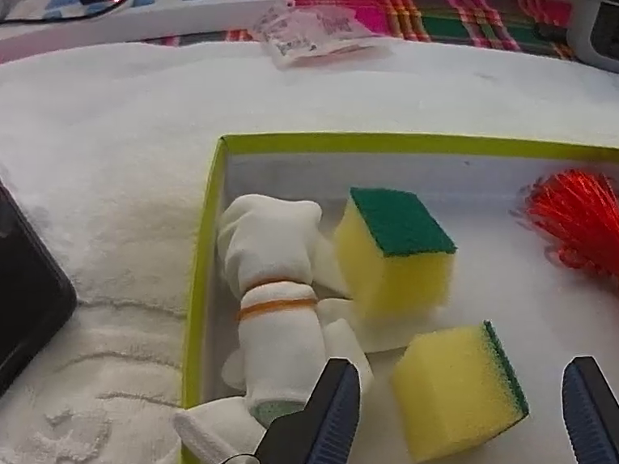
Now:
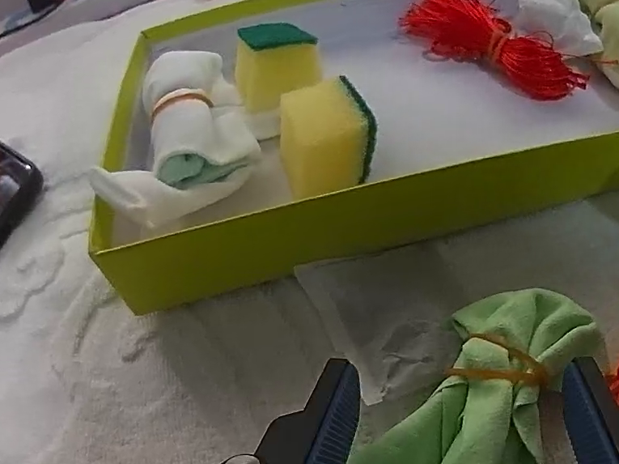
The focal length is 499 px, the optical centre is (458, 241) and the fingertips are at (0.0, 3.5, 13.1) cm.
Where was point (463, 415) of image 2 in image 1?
out of view
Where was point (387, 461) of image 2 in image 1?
out of view
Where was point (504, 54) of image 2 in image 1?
out of view
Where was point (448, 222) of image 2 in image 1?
out of view
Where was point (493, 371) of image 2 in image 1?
out of view
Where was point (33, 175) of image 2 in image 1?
[66, 290]
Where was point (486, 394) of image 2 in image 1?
out of view
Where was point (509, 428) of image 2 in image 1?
out of view
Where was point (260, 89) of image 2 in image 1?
[382, 303]
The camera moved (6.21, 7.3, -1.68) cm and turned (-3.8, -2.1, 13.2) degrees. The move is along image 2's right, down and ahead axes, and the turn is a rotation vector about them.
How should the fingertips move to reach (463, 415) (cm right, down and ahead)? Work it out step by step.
Match in image 1: out of view, so can't triangulate
Estimated depth ≈ 11.9 cm
Right of the camera ≈ 0.1 cm
Down from the camera ≈ 4.3 cm
From the fingertips = (right, down, depth) − fingertips = (0.1, 4.3, 11.9) − (0.0, 3.5, 13.1) = (0.1, 0.8, -1.2) cm
Between the fingers? yes
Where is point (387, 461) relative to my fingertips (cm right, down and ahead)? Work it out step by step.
Match in image 1: out of view, so can't triangulate
Estimated depth ≈ 11.3 cm
Right of the camera ≈ -1.7 cm
Down from the camera ≈ 5.4 cm
From the fingertips = (right, down, depth) − fingertips = (-1.7, 5.4, 11.3) − (0.0, 3.5, 13.1) = (-1.7, 1.9, -1.8) cm
Between the fingers? maybe
